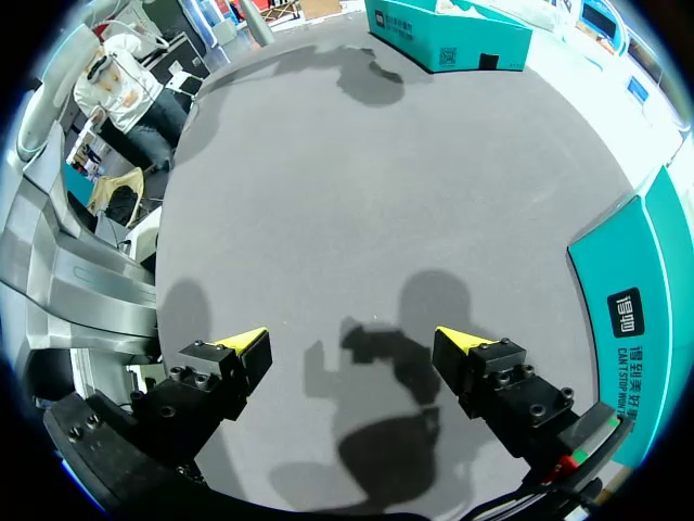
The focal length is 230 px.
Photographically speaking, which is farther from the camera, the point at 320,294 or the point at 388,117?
the point at 388,117

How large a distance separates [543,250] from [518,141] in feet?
0.591

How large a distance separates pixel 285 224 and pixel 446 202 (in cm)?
19.7

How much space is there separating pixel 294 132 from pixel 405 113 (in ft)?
0.595

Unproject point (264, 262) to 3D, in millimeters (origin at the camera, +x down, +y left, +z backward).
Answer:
(15, 107, -268)

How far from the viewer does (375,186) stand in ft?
0.899

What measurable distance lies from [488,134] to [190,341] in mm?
537

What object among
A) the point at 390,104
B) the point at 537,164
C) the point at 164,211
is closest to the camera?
the point at 537,164

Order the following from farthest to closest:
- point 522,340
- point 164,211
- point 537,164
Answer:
point 164,211
point 537,164
point 522,340

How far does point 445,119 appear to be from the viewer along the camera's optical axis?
294 millimetres

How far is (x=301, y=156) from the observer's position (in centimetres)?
31.3

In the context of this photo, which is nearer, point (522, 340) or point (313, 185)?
point (522, 340)

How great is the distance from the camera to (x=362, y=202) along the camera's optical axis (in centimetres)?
27.0

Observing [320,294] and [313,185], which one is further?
[313,185]

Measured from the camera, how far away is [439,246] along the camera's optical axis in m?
0.236

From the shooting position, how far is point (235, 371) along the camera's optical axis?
0.070 metres

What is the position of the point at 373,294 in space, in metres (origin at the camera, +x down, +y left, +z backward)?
(0.046, -0.022, -0.233)

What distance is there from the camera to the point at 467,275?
0.722 ft

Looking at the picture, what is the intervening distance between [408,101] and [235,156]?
313mm

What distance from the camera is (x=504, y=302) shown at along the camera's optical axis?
0.202 m

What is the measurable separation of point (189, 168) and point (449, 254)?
502mm

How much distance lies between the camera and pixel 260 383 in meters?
0.218

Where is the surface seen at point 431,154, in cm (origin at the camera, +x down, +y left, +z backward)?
(-12.6, -10.6, -27.6)
